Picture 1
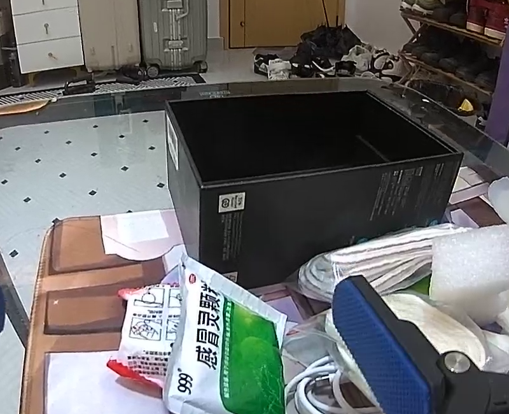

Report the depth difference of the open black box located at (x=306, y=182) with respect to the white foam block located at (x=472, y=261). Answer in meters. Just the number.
0.061
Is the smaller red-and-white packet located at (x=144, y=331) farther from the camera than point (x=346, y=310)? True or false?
True
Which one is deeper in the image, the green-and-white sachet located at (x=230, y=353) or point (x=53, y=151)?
point (x=53, y=151)
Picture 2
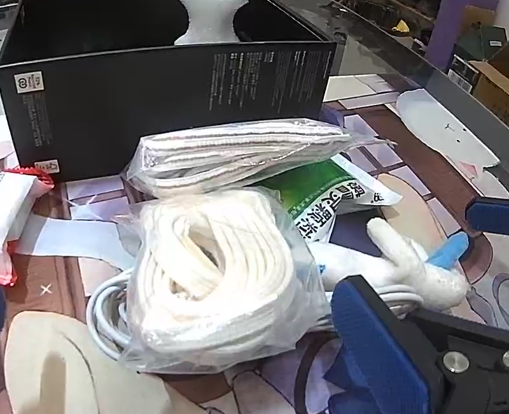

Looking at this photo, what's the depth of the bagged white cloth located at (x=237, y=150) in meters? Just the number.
0.162
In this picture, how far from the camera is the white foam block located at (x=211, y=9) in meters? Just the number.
0.202
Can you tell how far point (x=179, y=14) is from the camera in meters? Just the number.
0.256
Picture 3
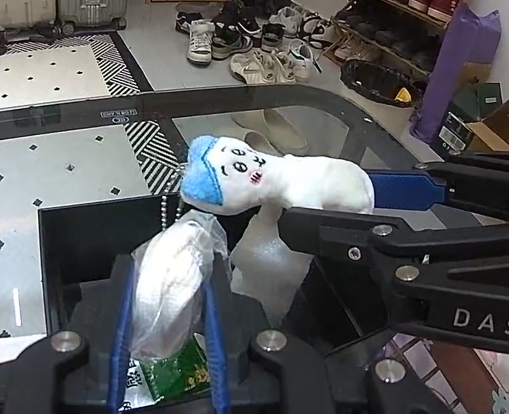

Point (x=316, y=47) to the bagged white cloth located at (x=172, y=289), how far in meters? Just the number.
2.045
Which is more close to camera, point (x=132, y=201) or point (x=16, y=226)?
point (x=132, y=201)
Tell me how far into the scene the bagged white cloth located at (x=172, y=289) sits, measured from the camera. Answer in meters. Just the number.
0.105
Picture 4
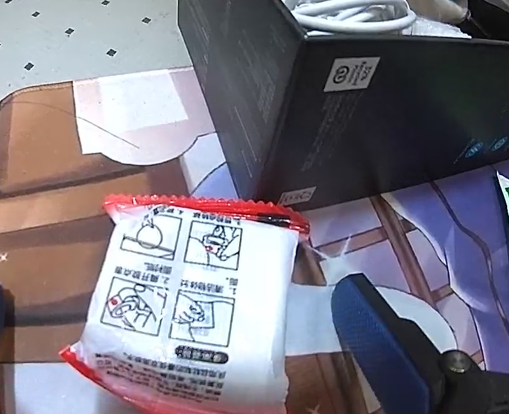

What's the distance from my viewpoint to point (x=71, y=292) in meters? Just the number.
0.107
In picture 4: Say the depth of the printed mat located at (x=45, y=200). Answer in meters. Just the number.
0.119
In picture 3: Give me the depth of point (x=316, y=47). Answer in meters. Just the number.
1.929
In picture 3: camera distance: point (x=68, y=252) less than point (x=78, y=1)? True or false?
True
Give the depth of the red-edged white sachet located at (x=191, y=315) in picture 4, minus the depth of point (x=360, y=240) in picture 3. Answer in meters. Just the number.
-0.050
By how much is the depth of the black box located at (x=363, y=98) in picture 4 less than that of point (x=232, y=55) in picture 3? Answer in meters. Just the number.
1.537
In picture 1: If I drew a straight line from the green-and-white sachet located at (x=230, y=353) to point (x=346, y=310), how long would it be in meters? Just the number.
0.065
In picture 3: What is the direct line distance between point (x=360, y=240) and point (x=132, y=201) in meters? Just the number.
0.126
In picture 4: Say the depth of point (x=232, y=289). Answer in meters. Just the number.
0.094
